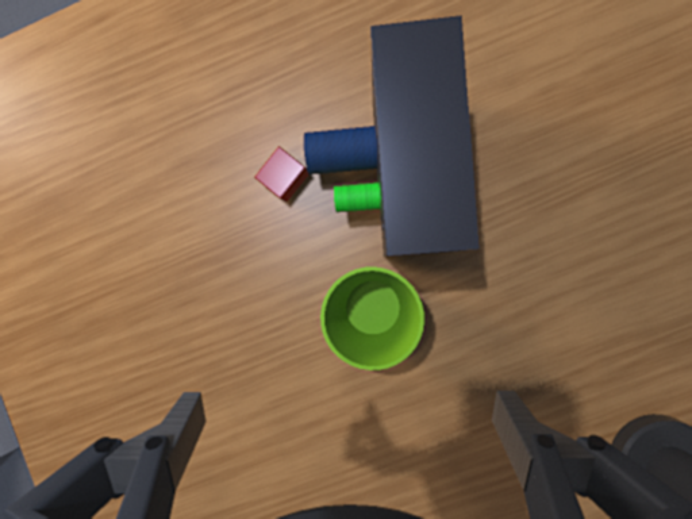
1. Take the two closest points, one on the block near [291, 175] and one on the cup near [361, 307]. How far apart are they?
Approx. 105 mm
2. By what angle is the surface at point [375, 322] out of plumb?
Approx. 90 deg
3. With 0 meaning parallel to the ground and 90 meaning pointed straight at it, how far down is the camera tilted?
Approx. 86 deg
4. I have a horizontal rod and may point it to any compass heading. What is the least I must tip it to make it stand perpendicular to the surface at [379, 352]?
Approx. 10 deg
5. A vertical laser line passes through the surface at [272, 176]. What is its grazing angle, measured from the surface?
Approx. 90 deg
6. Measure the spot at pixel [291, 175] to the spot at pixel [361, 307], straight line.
Approx. 150 mm
